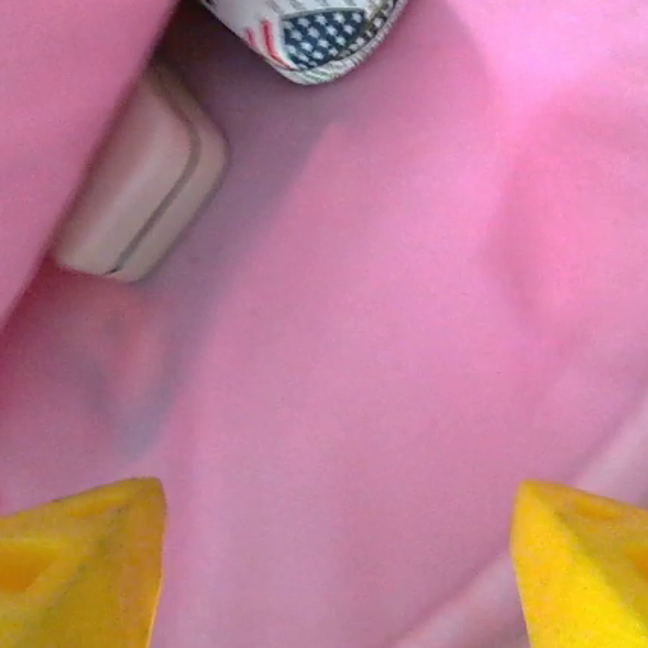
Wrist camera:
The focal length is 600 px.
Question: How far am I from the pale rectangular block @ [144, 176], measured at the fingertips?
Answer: ~132 millimeters

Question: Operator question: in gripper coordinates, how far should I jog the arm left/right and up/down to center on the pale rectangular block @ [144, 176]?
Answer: 62 millimeters left, then 21 millimeters up

